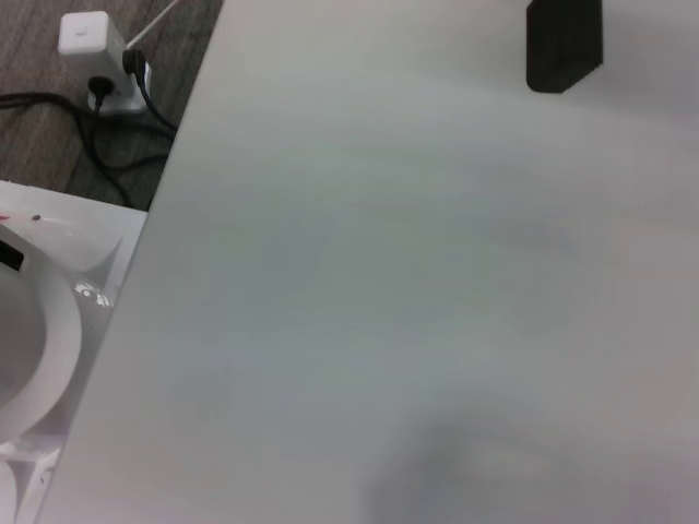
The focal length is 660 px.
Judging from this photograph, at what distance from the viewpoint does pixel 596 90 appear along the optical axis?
0.240 meters

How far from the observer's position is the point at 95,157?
1078 millimetres

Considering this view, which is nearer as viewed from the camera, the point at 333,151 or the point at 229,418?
the point at 229,418

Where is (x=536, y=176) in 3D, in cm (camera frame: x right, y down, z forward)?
(6.2, -3.0, 23.0)

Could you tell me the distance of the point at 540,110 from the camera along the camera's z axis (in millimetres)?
238

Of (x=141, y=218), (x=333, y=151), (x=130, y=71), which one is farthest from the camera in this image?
(x=130, y=71)

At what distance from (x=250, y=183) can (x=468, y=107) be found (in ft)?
0.272

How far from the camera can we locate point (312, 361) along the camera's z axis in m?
0.213

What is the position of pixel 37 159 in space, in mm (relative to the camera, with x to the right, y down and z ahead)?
(-518, -169, 1084)

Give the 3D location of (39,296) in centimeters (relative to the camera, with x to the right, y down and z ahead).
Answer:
(-29.1, 3.0, 61.4)

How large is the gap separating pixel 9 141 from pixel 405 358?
1.091 m

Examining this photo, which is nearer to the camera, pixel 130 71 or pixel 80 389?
pixel 80 389

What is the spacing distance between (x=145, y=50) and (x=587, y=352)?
3.598 feet

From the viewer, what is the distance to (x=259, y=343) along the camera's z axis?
21.6 cm

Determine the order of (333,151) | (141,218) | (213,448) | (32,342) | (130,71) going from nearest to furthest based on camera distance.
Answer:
(213,448), (333,151), (32,342), (141,218), (130,71)

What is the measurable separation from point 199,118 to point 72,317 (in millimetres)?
461

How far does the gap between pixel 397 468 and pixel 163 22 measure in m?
1.123

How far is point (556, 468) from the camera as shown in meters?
0.201

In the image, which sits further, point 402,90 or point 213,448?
point 402,90

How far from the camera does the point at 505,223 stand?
0.225 m

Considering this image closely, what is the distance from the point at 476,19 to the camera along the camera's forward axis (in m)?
0.251

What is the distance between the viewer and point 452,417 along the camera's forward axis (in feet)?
0.677

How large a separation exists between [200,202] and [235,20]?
0.247 feet
